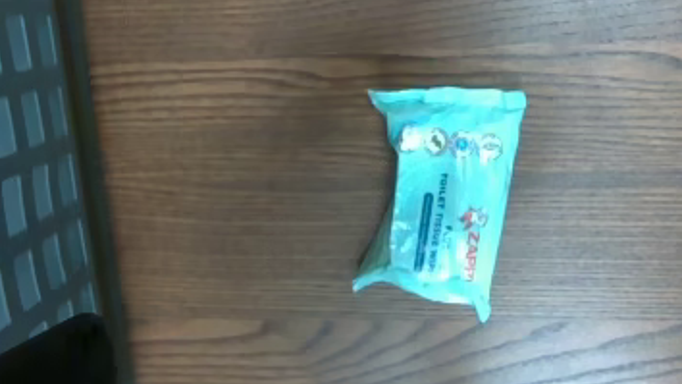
How much do the fingers need to go left or right to get in line with the teal packet located at (453, 126)? Give it in m. Roughly is fine.
Answer:
Right by 0.01 m.
How far to go forward till I'm level with the teal packet located at (453, 126)?
[1] 0.24 m [2] 0.14 m
Answer:
[1] 0.24 m
